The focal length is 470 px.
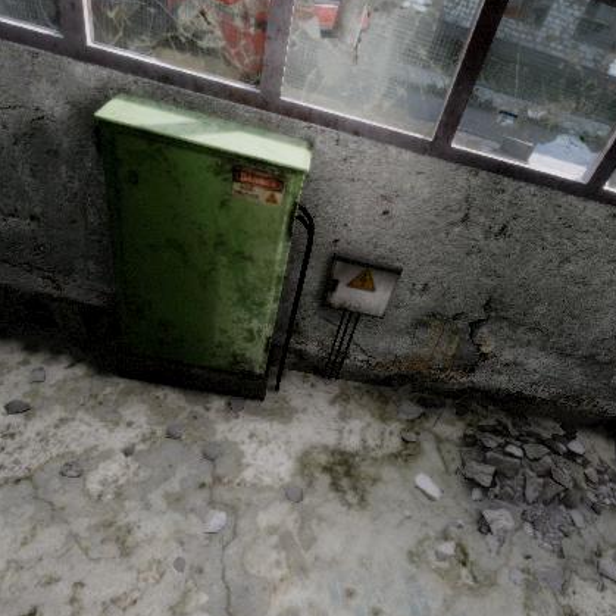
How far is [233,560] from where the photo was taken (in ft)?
11.7

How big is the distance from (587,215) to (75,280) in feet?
15.1

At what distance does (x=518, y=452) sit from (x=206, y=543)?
10.3 feet

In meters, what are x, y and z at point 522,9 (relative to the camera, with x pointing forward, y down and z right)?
(25.21, -15.57, 11.40)

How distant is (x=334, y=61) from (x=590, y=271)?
6.06 metres

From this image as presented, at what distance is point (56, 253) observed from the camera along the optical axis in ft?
14.7

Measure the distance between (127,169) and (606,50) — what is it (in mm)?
28408

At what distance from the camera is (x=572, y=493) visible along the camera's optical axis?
4.48m

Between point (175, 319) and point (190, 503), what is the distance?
156 cm

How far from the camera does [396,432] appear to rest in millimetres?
4813

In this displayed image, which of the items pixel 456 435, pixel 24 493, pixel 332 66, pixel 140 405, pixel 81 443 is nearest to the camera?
pixel 24 493

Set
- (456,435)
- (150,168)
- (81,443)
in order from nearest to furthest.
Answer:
(150,168) → (81,443) → (456,435)

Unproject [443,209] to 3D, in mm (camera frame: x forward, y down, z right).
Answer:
(3884, -800, 1133)

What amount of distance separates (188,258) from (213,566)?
2385mm

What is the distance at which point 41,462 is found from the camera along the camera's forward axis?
3.94 m

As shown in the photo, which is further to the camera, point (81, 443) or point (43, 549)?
point (81, 443)

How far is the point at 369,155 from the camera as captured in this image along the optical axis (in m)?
3.67

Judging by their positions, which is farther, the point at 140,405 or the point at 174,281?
the point at 140,405

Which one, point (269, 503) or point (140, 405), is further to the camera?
point (140, 405)

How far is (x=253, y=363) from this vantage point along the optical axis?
4.52 meters

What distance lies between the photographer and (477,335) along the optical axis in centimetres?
470

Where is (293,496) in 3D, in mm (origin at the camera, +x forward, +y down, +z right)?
(4036, 1666, -118)

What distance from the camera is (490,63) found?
871 inches
